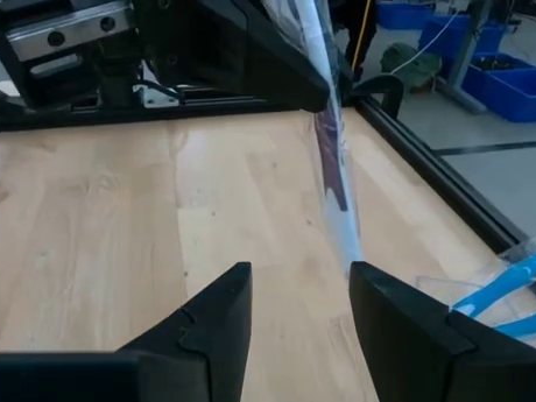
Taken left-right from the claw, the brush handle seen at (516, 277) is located 13.7 centimetres right.
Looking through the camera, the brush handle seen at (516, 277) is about 21.8 centimetres away.
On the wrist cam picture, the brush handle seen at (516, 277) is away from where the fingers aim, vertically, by 5.8 centimetres down.
